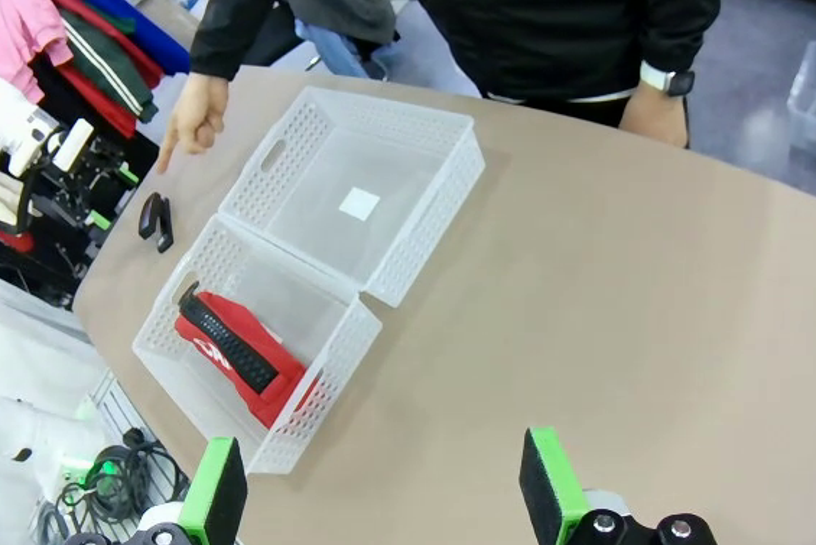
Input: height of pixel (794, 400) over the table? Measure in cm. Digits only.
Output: 0.0
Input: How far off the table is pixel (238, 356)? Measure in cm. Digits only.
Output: 9.7
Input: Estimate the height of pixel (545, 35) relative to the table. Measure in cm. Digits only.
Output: 4.4
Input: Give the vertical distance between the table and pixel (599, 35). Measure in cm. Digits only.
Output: 3.2
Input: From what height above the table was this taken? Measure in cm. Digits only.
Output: 44.9
